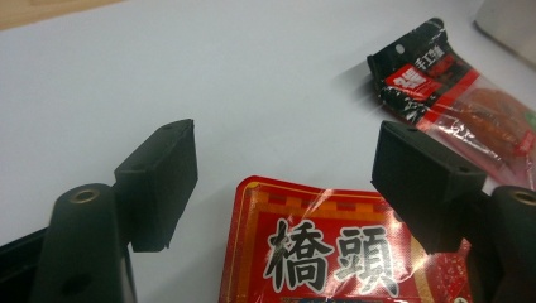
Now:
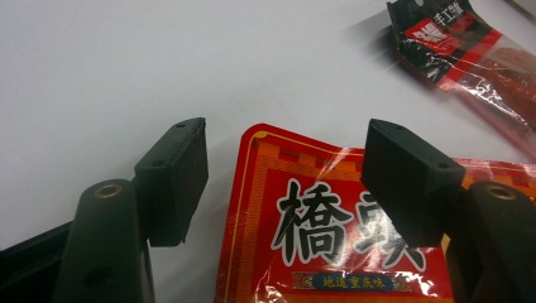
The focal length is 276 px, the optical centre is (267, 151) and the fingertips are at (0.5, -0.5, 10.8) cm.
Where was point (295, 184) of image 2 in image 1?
[283, 223]
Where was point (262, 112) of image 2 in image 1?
[256, 157]
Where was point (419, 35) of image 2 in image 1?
[398, 82]
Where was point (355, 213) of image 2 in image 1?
[336, 247]
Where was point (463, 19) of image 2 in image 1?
[443, 62]
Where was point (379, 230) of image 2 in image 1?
[357, 261]
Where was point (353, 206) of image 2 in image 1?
[334, 240]
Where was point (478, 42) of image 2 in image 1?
[455, 84]
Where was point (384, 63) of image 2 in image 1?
[369, 107]
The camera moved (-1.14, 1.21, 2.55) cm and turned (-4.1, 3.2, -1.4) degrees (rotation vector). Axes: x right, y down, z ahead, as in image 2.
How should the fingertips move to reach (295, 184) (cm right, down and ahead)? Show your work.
Same point in image 1: (283, 223)
Lens distortion: small
Corrected for the turn = (283, 223) rotated by (4.1, -3.2, 1.4) degrees = (266, 202)
Parallax in x = 266 − 295 = -29 px
Pixels from centre = 266 − 267 = -1 px
Depth = (focal length × move right − pixels from centre × move ahead) ÷ parallax = (276 × (-1.14) − (-1) × 2.55) ÷ (-29) = (-314.64 − (-2.55)) ÷ (-29) = -312.09 ÷ (-29) = 10.8 cm
Right of the camera = (x − centre x) × depth ÷ focal length = (295 − 267) × 10.8 ÷ 276 = 1.1 cm
Down from the camera = (y − centre y) × depth ÷ focal length = (184 − 151) × 10.8 ÷ 276 = 1.3 cm
From the fingertips = (right, down, depth) − fingertips = (1.1, 1.3, 10.8) − (0.5, -0.5, 10.8) = (0.6, 1.8, 0.0) cm
Would closing now pinch that exact spot? maybe
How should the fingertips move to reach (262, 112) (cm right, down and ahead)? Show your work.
Same point in image 1: (256, 157)
Lens distortion: small
Corrected for the turn = (256, 157) rotated by (4.1, -3.2, 1.4) degrees = (241, 137)
Parallax in y = 137 − 112 = 25 px
Pixels from centre = 137 − 151 = -14 px
Depth = (focal length × move down − pixels from centre × move ahead) ÷ parallax = (276 × 1.21 − (-14) × 2.55) ÷ 25 = (333.96 − (-35.7)) ÷ 25 = 369.66 ÷ 25 = 14.8 cm
Right of the camera = (x − centre x) × depth ÷ focal length = (262 − 267) × 14.8 ÷ 276 = -0.3 cm
Down from the camera = (y − centre y) × depth ÷ focal length = (112 − 151) × 14.8 ÷ 276 = -2.1 cm
From the fingertips = (right, down, depth) − fingertips = (-0.3, -2.1, 14.8) − (0.5, -0.5, 10.8) = (-0.8, -1.6, 4.0) cm
Would closing now pinch that exact spot? no
